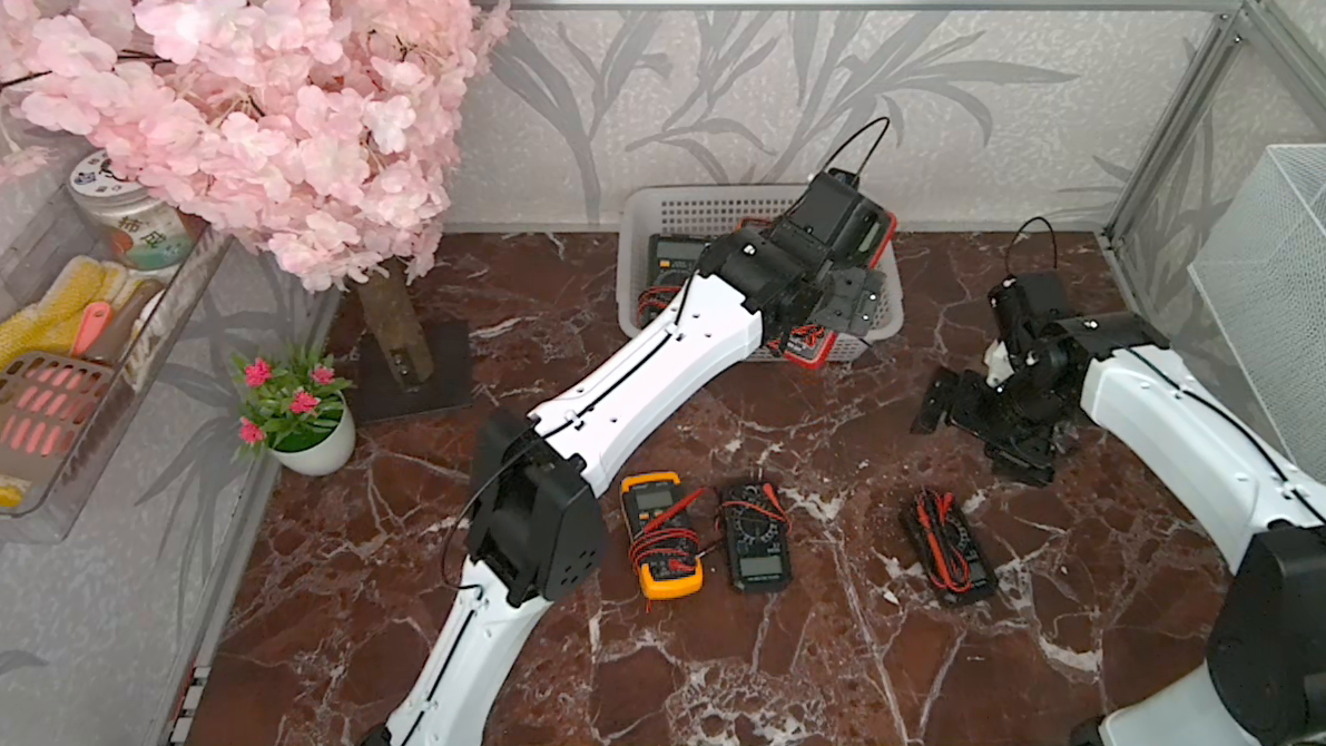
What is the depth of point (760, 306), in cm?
60.1
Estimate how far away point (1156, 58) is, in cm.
106.0
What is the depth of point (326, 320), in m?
1.167
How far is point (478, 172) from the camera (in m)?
1.193
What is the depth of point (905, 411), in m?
1.036
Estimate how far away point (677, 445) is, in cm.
100.6
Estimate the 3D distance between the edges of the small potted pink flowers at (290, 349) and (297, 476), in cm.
14.6
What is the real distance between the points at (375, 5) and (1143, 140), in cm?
101.9
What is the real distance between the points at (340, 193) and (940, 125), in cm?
82.1
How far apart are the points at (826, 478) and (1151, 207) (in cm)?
65.9
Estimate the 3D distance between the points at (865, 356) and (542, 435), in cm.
61.5
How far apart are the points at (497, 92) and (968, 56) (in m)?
0.619
